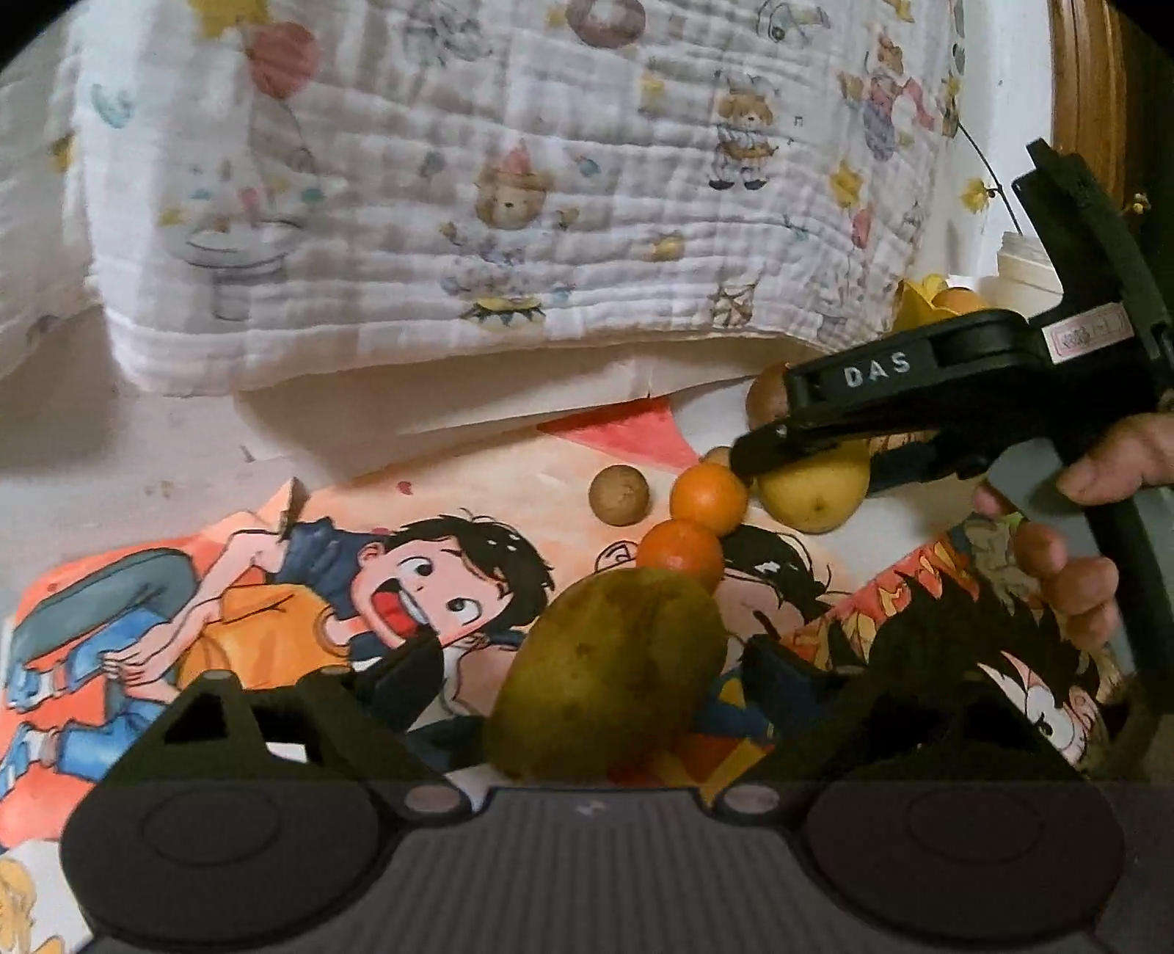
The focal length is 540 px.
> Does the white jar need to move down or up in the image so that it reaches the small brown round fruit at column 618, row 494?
down
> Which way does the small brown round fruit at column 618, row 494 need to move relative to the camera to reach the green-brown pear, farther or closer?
closer
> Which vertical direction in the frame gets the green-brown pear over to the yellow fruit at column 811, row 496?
up
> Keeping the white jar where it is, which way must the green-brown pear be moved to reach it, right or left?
right
